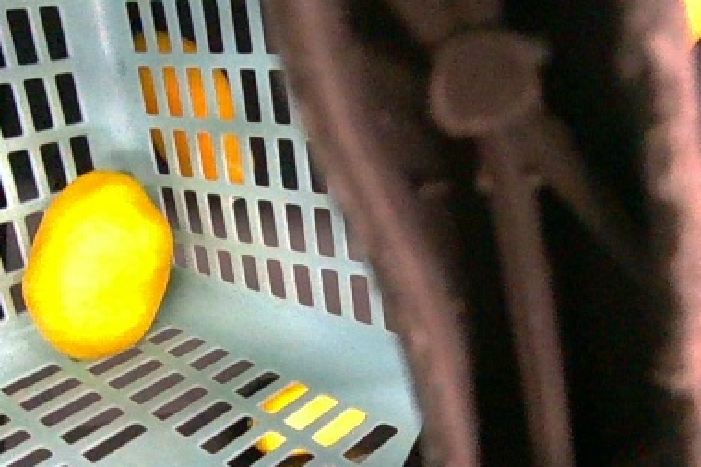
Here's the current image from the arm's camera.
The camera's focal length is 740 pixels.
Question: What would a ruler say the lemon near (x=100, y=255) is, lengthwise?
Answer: I'd guess 3.1in.

